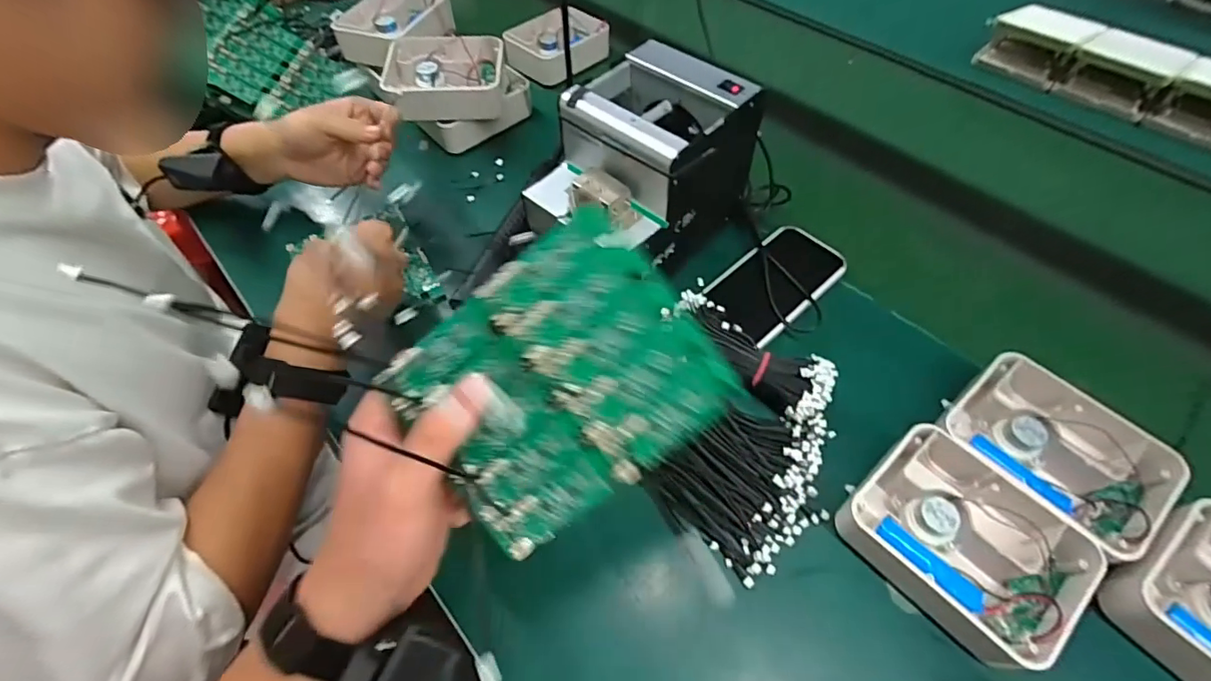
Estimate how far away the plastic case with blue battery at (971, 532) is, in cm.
34.4
